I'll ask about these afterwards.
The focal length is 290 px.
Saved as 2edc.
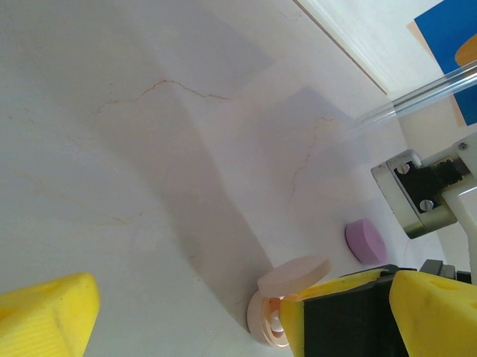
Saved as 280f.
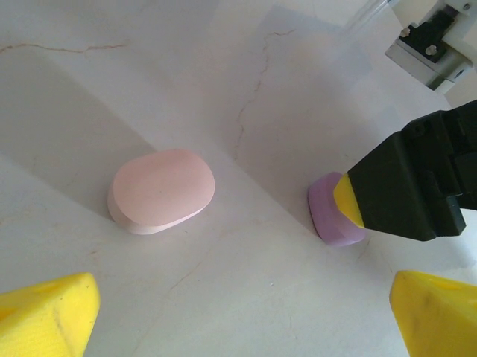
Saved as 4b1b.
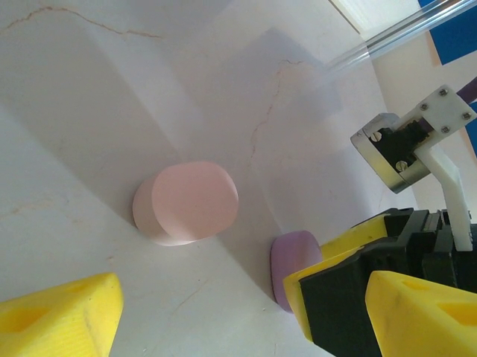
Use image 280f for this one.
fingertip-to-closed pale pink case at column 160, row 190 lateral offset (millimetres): 43 to the left
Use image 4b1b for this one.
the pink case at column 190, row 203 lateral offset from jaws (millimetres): 26 to the left
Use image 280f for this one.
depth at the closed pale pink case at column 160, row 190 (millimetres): 153
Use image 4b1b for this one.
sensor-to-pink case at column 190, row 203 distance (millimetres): 145
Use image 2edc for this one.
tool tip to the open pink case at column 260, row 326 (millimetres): 109
